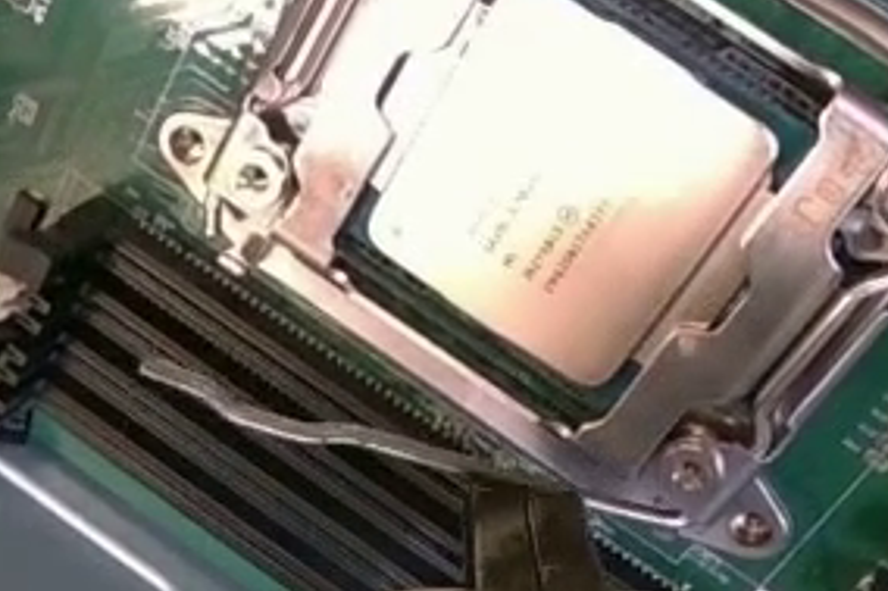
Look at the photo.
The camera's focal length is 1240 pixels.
**How much jaw opening does the cpu require? [cm] Answer in JSON.**
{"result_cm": 3.8}

